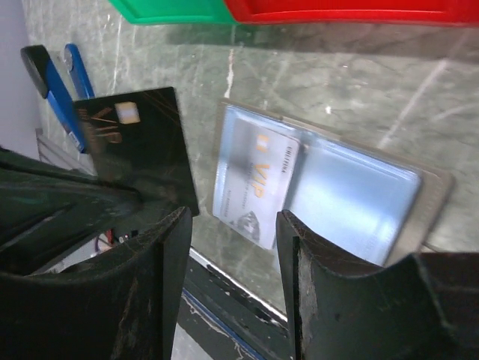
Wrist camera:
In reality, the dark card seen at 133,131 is 5.1cm wide.
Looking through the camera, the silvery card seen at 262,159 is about 20.3cm away.
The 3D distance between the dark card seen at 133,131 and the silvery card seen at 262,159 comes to 8.5cm.
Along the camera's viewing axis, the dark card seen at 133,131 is 16.0cm out.
